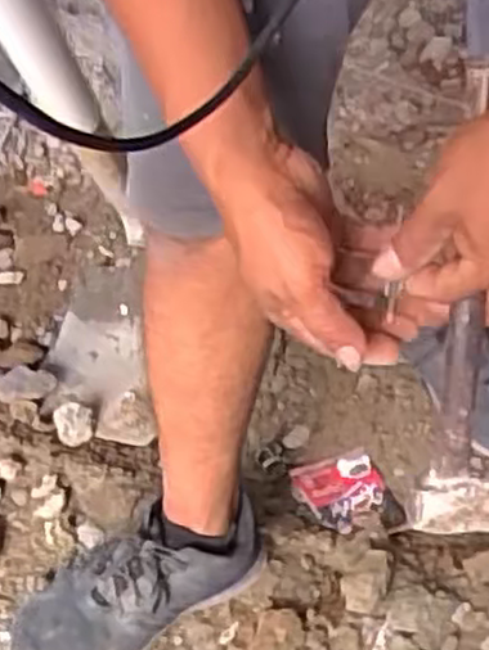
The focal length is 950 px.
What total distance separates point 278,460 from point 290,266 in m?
0.56

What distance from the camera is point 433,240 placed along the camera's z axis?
504 mm

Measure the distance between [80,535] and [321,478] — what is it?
0.873ft

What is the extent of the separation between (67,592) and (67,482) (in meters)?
0.16

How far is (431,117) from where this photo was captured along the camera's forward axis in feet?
4.44

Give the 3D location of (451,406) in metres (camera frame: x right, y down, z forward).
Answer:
(0.120, 0.048, 0.553)

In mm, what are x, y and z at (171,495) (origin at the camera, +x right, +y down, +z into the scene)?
(-62, 146, 805)

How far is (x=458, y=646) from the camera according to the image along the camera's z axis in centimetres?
84.4

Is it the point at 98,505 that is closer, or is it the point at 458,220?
the point at 458,220

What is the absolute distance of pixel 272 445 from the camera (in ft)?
3.41

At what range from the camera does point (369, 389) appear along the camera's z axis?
1076 mm

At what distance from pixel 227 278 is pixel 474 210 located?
0.846 ft

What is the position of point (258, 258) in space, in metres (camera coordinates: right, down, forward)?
(0.007, -0.034, 0.509)

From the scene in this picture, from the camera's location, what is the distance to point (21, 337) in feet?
3.63

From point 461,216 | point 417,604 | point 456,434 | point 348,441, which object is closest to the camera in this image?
point 461,216

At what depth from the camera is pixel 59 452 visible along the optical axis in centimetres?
98.1

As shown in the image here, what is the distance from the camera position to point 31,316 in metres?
1.14

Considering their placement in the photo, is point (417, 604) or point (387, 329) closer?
point (387, 329)

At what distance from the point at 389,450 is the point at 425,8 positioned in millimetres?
768

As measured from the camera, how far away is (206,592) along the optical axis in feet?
2.73

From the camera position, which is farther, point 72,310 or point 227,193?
point 72,310

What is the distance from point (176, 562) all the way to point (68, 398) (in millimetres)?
286

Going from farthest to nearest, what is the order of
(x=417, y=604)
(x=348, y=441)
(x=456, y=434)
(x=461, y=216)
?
(x=348, y=441), (x=417, y=604), (x=456, y=434), (x=461, y=216)
